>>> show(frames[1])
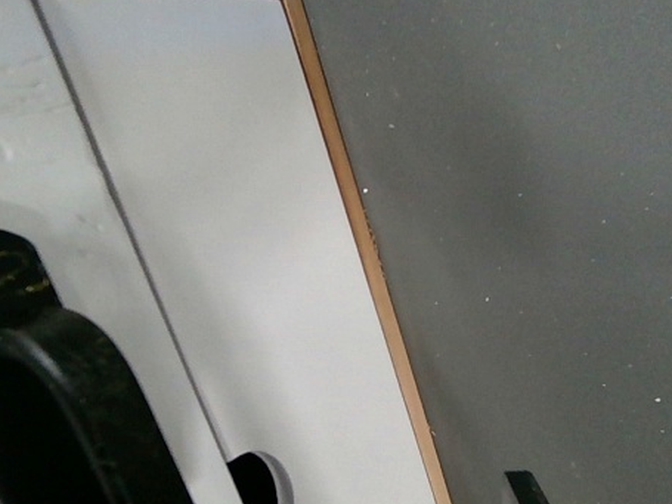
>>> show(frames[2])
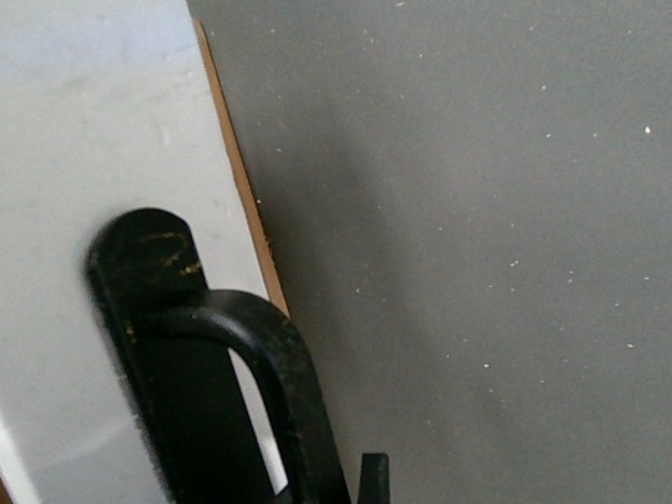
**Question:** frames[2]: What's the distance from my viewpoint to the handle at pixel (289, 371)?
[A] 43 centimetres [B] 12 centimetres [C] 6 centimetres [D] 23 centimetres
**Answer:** B

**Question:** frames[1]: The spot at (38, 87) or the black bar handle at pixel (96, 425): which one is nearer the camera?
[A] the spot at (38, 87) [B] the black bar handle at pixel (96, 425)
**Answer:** B

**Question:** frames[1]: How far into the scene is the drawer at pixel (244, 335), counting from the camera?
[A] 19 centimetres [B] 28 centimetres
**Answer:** A

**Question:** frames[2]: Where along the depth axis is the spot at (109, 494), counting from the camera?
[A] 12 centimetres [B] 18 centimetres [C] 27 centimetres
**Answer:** A

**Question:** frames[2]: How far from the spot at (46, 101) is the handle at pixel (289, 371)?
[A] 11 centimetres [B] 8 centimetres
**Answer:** B

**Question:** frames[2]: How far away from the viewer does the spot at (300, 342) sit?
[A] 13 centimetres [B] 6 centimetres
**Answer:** A

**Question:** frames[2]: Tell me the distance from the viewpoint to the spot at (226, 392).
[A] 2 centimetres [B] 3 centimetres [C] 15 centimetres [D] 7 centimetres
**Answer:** C

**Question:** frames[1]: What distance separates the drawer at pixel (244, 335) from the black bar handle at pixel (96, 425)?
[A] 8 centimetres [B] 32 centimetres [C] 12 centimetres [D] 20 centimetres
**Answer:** A

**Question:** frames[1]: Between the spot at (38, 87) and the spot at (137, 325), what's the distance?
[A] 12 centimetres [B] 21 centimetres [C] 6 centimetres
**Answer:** C

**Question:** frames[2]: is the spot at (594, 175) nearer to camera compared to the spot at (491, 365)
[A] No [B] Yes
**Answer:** B

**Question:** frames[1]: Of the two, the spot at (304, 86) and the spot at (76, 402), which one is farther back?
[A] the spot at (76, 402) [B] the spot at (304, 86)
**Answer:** B

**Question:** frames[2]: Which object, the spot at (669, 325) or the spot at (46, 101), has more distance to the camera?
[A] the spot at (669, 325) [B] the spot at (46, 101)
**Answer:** A

